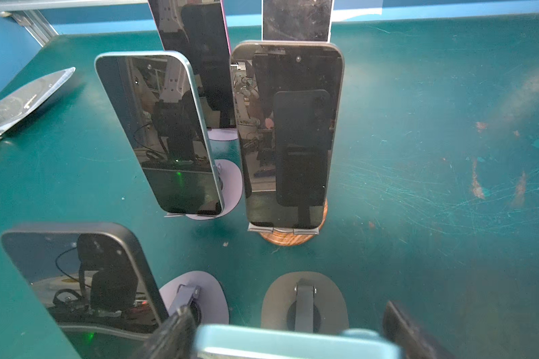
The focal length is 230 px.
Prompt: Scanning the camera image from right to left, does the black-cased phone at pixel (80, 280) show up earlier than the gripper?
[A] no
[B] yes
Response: A

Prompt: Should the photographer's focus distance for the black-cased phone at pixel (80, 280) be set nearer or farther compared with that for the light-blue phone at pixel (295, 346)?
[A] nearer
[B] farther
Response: B

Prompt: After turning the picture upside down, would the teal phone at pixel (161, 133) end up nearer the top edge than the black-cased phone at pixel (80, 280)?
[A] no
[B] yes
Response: A

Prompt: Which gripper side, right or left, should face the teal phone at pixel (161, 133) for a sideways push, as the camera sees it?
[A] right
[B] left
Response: B

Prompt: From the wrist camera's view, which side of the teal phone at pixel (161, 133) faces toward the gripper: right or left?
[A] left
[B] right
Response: B

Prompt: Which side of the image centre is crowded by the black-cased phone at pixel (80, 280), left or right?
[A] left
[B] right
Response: A

